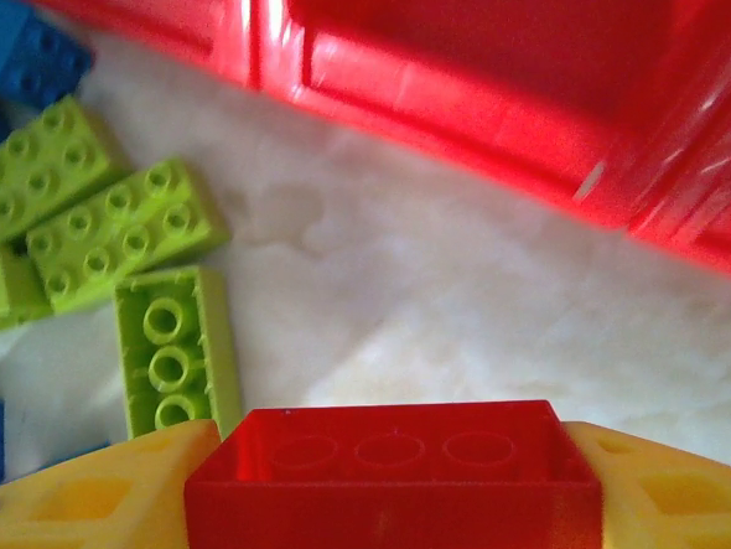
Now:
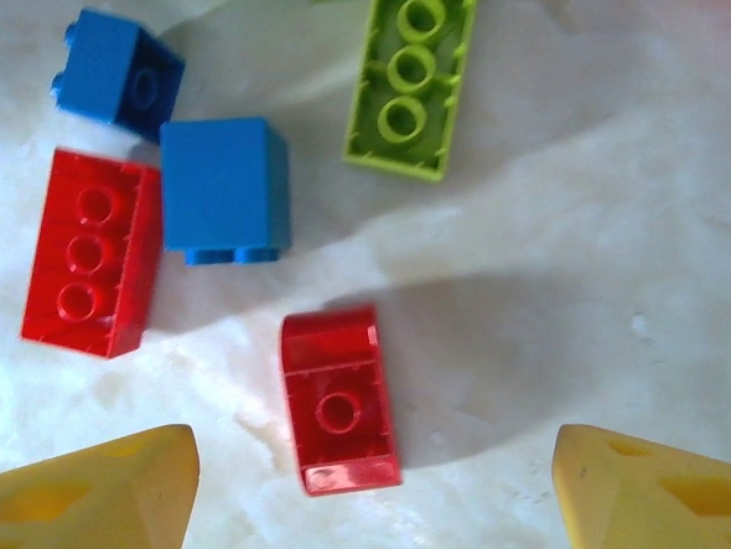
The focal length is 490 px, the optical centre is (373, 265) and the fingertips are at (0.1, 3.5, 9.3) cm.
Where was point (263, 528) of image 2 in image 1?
out of view
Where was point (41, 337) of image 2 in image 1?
out of view
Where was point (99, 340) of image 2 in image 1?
out of view
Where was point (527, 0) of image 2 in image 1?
[271, 245]
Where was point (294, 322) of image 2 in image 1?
out of view
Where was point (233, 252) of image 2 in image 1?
out of view
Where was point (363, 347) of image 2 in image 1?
out of view
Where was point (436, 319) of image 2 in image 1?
out of view
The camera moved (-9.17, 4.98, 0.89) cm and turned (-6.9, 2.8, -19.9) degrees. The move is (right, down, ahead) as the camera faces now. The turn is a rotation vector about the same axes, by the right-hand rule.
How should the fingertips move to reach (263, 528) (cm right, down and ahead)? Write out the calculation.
Same point in image 1: out of view, so can't triangulate
Estimated depth ≈ 17.6 cm
Right of the camera ≈ -4.0 cm
Down from the camera ≈ 9.6 cm
Offset = (right, down, depth) − fingertips = (-4.0, 9.6, 17.6) − (0.1, 3.5, 9.3) = (-4.1, 6.1, 8.3) cm
Would closing now pinch that exact spot? no
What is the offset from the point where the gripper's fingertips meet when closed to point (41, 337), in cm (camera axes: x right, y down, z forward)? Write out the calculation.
Same point in image 1: out of view, so can't triangulate
Estimated depth ≈ 15.7 cm
Right of the camera ≈ -10.8 cm
Down from the camera ≈ 2.3 cm
Offset = (right, down, depth) − fingertips = (-10.8, 2.3, 15.7) − (0.1, 3.5, 9.3) = (-10.9, -1.2, 6.4) cm
Would closing now pinch that exact spot? no
